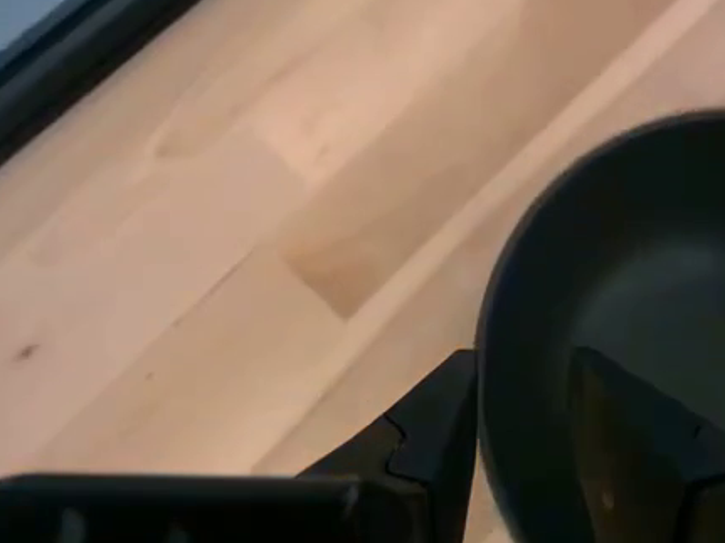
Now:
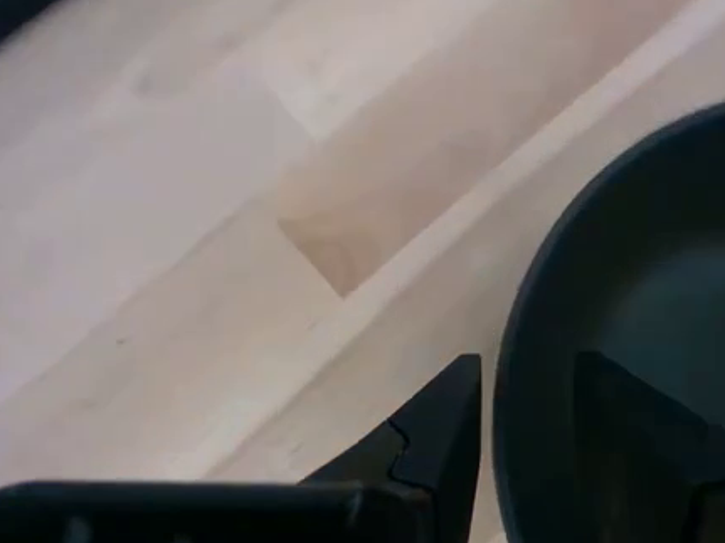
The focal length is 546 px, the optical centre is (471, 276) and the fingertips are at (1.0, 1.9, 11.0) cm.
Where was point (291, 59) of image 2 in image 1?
[289, 121]
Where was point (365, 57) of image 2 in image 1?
[352, 114]
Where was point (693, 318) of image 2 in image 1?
[653, 310]
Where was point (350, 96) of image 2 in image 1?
[341, 148]
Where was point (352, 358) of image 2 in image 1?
[357, 375]
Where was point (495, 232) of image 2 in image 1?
[478, 253]
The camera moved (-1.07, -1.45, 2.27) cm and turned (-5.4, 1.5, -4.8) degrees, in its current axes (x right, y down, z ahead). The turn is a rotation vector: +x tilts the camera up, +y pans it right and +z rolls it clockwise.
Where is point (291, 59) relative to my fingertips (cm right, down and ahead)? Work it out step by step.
Same point in image 1: (289, 121)
Lens distortion: small
Corrected for the turn = (289, 121) rotated by (5.4, -1.5, 4.8) degrees = (283, 46)
Disparity in y = 46 - 59 = -13 px
Pixels from centre = 46 - 276 = -230 px
Depth = (focal length * move down - pixels from centre * move ahead) / disparity = (546 * (-1.45) - (-230) * 2.27) / (-13) = (-791.7 - (-522.1)) / (-13) = -269.6 / (-13) = 20.7 cm
Right of the camera = (x - centre x) * depth / focal length = (291 - 471) * 20.7 / 546 = -6.8 cm
Down from the camera = (y - centre y) * depth / focal length = (59 - 276) * 20.7 / 546 = -8.2 cm
Offset = (right, down, depth) - fingertips = (-6.8, -8.2, 20.7) - (1.0, 1.9, 11.0) = (-7.8, -10.1, 9.7) cm
Between the fingers? no
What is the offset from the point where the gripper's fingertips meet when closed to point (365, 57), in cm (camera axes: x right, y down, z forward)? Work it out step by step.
Same point in image 1: (352, 114)
Lens distortion: small
Corrected for the turn = (352, 114) rotated by (5.4, -1.5, 4.8) degrees = (349, 45)
Disparity in x = 349 - 365 = -16 px
Pixels from centre = 349 - 471 = -122 px
Depth = (focal length * move right - pixels from centre * move ahead) / disparity = (546 * (-1.07) - (-122) * 2.27) / (-16) = (-584.22 - (-276.94)) / (-16) = -307.28 / (-16) = 19.2 cm
Right of the camera = (x - centre x) * depth / focal length = (365 - 471) * 19.2 / 546 = -3.7 cm
Down from the camera = (y - centre y) * depth / focal length = (57 - 276) * 19.2 / 546 = -7.7 cm
Offset = (right, down, depth) - fingertips = (-3.7, -7.7, 19.2) - (1.0, 1.9, 11.0) = (-4.7, -9.6, 8.2) cm
Between the fingers? no
